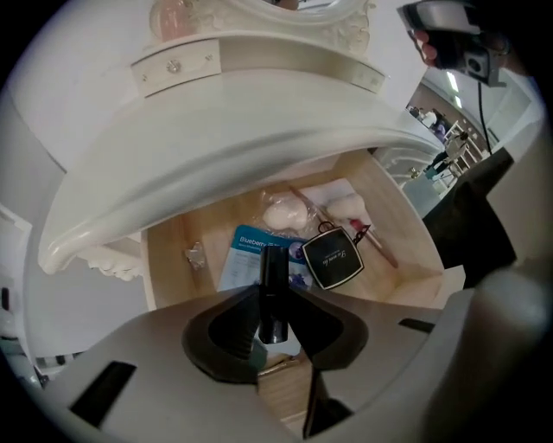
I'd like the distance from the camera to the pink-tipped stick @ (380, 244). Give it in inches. Approx. 6.8 in.
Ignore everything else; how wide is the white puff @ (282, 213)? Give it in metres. Approx. 0.036 m.
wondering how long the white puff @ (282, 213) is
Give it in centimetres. Approx. 5.5 cm.
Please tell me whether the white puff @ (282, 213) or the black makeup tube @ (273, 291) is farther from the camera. The white puff.
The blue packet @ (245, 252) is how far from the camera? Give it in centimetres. Approx. 16.5 cm.
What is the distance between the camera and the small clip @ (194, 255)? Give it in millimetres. Approx. 162 mm.
